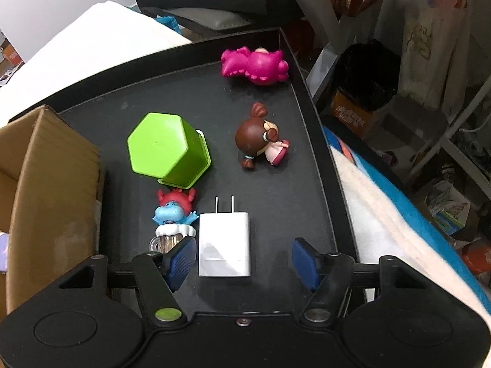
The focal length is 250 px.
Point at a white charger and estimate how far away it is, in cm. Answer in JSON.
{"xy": [223, 233], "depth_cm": 17.6}
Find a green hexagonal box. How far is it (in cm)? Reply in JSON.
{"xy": [167, 150], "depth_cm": 16.8}
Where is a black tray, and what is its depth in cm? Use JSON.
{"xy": [290, 201], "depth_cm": 19.9}
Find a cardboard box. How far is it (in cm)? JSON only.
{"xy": [31, 178], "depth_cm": 12.1}
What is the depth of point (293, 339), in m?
0.049
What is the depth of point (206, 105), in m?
0.243
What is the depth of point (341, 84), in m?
0.538
